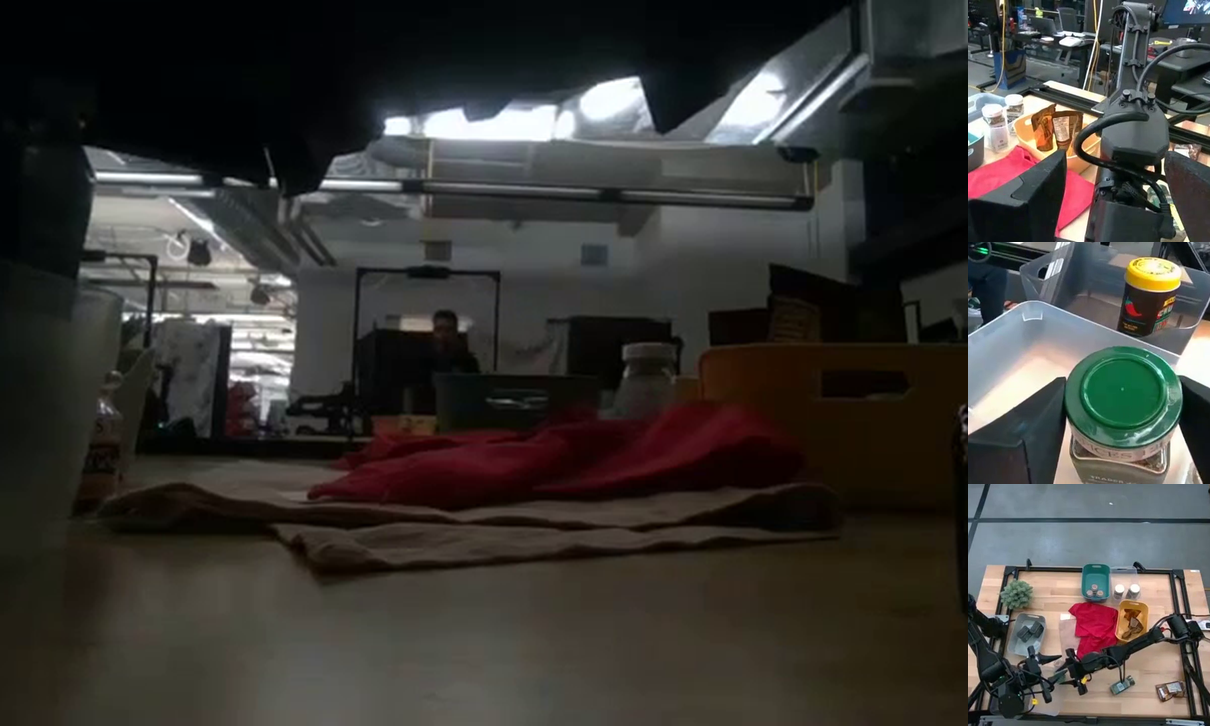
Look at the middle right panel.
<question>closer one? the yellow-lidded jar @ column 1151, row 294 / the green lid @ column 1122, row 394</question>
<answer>The green lid</answer>
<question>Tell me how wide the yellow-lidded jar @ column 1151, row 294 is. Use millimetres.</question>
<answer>48 millimetres</answer>
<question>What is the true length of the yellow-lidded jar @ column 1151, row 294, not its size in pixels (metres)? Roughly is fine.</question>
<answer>0.07 metres</answer>
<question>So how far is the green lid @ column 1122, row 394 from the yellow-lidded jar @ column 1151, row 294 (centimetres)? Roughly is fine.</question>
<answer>15 centimetres</answer>
